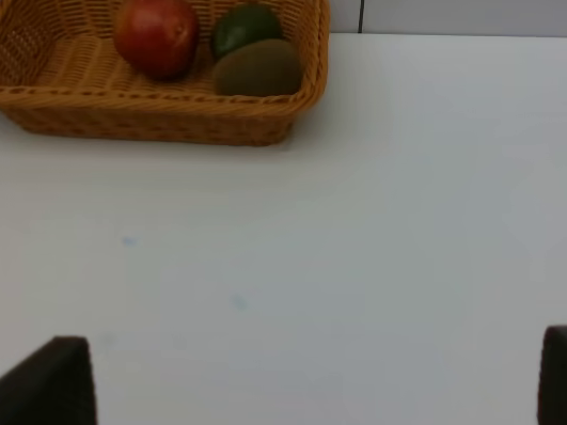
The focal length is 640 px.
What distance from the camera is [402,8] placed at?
2.146 ft

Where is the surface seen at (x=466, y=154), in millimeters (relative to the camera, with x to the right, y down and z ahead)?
(155, -50, 545)

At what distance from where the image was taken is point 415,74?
625mm

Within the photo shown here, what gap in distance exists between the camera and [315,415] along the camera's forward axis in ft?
1.271

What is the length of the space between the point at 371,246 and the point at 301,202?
68 millimetres

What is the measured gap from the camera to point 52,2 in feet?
2.081

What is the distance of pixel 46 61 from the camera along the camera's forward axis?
624 millimetres

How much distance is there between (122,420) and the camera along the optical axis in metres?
0.388

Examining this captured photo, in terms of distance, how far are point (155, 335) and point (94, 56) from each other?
1.079 ft

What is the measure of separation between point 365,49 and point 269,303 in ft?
1.070

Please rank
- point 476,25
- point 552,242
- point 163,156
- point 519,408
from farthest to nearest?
point 476,25 > point 163,156 > point 552,242 > point 519,408

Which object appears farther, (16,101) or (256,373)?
(16,101)

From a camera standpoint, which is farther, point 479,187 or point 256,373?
point 479,187

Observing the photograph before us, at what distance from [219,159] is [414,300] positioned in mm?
205

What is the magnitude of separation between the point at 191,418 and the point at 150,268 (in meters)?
0.119

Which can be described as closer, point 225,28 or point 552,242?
point 552,242

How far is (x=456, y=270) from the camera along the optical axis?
18.14 inches

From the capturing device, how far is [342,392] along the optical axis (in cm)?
39.7

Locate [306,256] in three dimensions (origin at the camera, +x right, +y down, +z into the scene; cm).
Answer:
(1.7, 3.2, 47.0)

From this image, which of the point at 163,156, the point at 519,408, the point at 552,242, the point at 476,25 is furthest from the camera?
the point at 476,25

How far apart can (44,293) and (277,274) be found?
161mm

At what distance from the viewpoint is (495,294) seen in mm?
447

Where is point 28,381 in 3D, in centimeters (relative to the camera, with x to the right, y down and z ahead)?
(-3.9, 2.6, 9.9)
